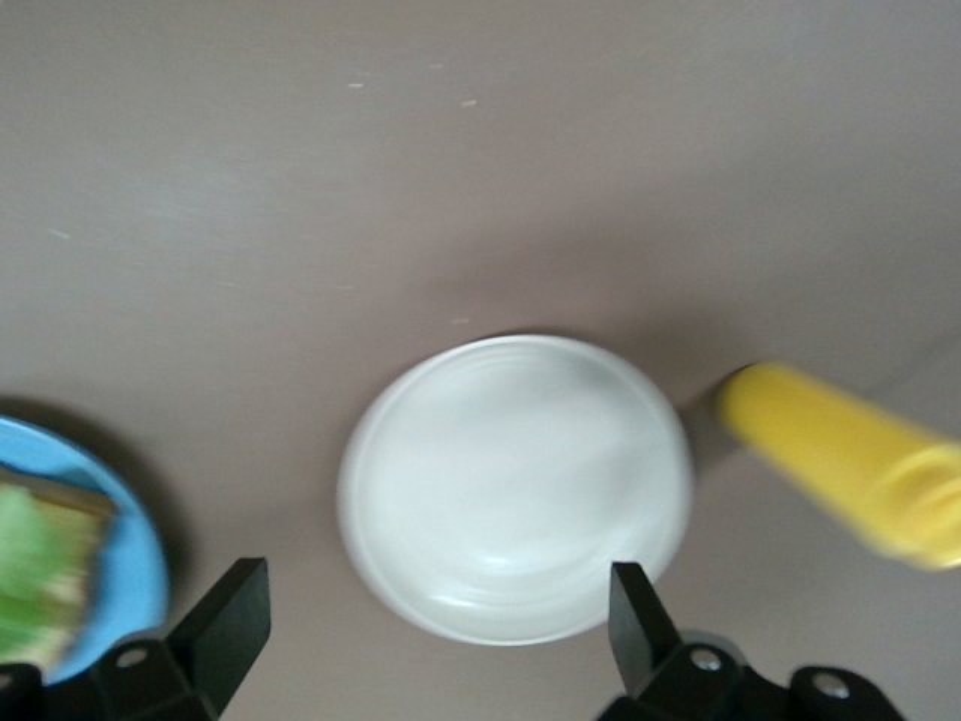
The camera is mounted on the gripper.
What is the yellow bottle at pixel (882, 472)'s position relative to the fingertips, in the tool frame?
Answer:
17.4 cm right, 0.7 cm up and 7.1 cm forward
